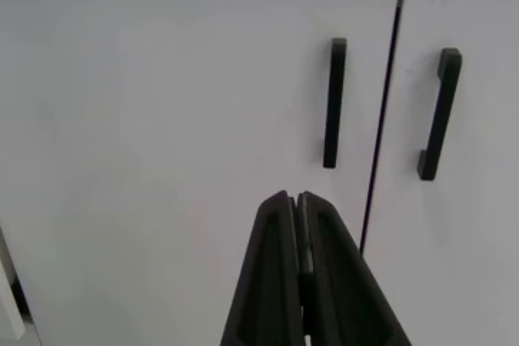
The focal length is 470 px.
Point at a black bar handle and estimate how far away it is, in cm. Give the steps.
Location: (452, 59)
Edge pixels: (426, 178), (453, 47)
Size in pixels = sqrt((453 - 426)**2 + (178 - 47)**2) = 134 px
Real size ~ 11.3 cm
Depth = focal length * real size / size in pixels = 470 * 11.3 / 134 = 39.6 cm
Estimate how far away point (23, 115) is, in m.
0.446
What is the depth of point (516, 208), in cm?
44.7
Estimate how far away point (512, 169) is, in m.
0.426
